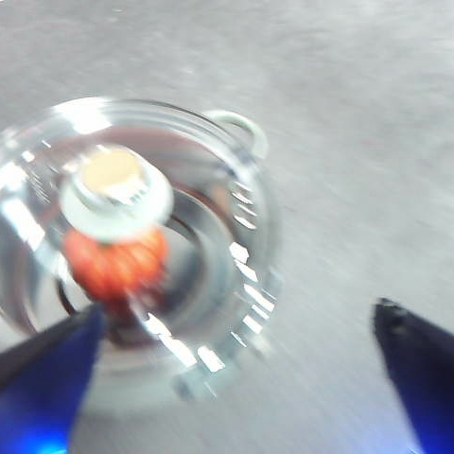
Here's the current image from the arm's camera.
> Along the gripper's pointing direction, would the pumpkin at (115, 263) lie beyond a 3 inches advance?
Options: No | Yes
Yes
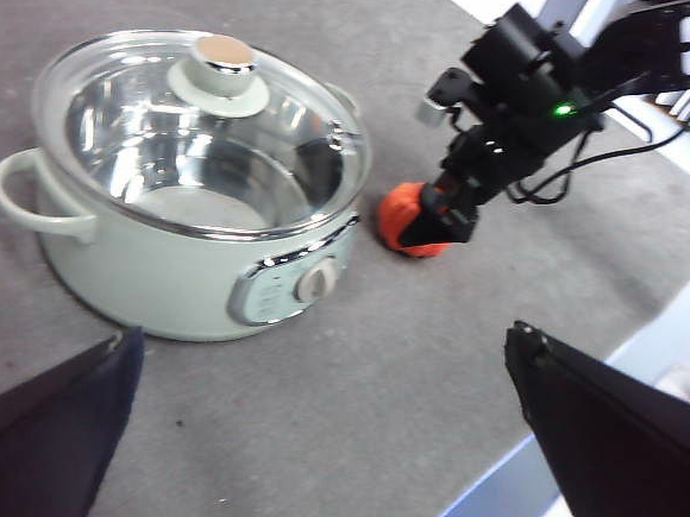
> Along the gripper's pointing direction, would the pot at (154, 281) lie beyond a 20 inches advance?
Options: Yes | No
No
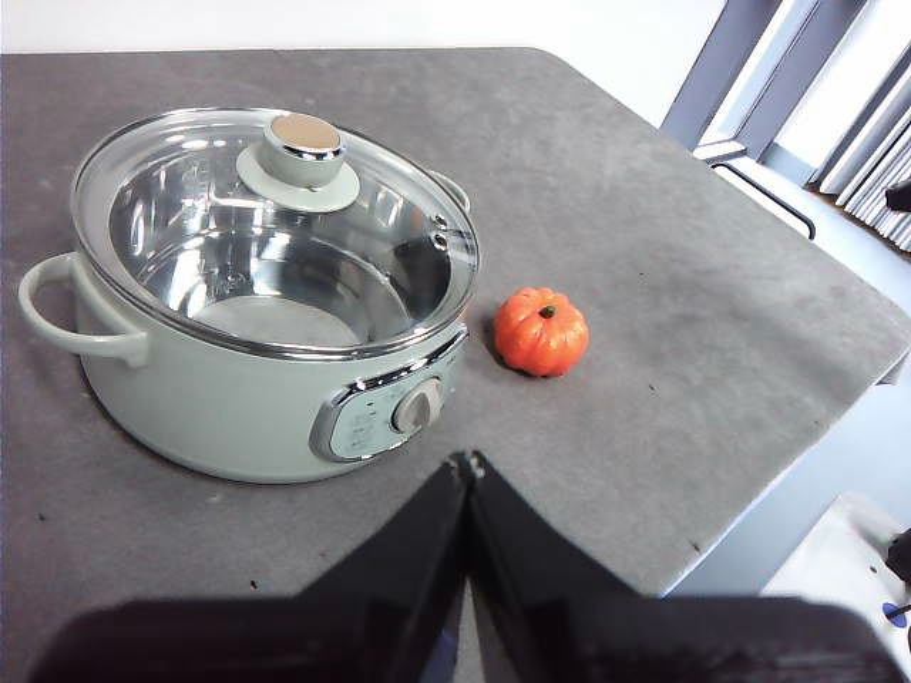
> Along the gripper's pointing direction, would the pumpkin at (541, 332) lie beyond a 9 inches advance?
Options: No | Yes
Yes
